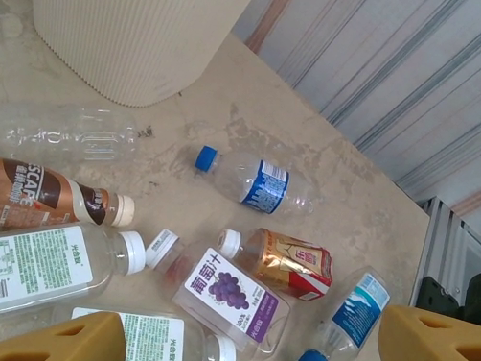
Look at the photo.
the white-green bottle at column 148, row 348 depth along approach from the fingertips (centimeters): 15
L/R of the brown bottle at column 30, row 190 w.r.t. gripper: left
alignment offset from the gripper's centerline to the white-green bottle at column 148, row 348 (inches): left: 3, down: 7
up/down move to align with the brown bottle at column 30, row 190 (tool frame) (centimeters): down: 7
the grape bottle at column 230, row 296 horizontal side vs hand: left
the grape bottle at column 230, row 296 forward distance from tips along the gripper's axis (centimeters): 21
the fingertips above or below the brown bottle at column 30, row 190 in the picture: below
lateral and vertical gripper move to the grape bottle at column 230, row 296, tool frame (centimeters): left: 2, down: 18
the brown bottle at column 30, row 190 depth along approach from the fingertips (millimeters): 206
